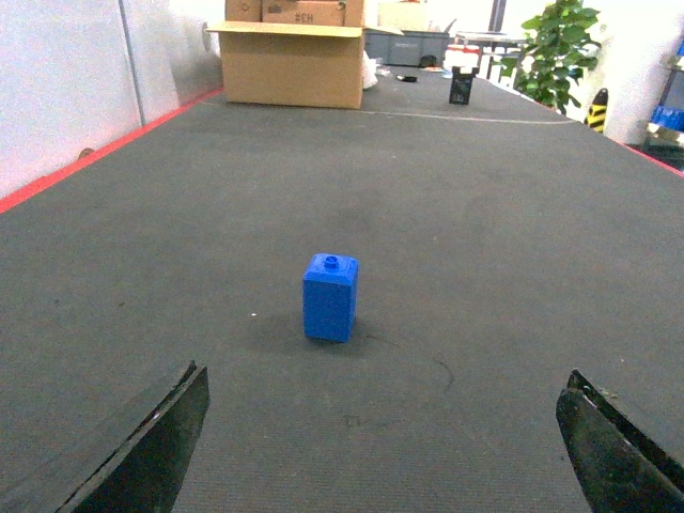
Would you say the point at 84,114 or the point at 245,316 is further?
the point at 84,114

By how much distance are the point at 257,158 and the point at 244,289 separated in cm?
51.1

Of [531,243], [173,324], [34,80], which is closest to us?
[173,324]

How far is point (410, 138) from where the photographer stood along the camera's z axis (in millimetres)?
1123

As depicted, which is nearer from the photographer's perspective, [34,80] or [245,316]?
[245,316]

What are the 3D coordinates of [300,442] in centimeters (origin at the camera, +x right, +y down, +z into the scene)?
(-3.8, 13.1, 31.9)

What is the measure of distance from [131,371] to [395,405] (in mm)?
230

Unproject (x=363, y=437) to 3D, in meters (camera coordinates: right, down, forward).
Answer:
(0.009, 0.129, 0.326)

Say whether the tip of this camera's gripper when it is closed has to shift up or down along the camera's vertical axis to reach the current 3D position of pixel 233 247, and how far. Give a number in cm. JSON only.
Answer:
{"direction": "up", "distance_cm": 4.9}

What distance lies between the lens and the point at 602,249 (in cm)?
62.1

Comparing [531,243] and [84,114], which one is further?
[84,114]

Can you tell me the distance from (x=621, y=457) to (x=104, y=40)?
120.1 centimetres

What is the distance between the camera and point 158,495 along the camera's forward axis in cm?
7.6

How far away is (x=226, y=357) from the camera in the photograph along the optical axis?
394 millimetres

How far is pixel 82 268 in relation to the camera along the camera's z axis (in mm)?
518

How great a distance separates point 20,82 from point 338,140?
63.1cm

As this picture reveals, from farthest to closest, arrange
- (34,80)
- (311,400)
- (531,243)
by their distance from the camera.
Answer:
(34,80), (531,243), (311,400)

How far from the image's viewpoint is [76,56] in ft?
2.883

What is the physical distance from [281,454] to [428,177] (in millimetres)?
662

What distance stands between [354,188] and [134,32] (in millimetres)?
762

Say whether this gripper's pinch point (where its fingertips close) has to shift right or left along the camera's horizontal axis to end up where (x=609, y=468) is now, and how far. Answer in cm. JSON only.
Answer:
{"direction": "right", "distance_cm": 4.1}

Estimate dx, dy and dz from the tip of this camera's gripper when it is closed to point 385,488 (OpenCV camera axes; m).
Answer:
(0.014, 0.128, 0.191)

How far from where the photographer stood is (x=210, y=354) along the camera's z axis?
396mm

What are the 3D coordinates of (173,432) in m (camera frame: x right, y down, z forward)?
(-0.033, 0.031, 0.079)

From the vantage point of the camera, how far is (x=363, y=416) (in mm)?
343

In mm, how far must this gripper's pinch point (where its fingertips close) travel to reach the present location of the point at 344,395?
273

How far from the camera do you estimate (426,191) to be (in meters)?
0.790
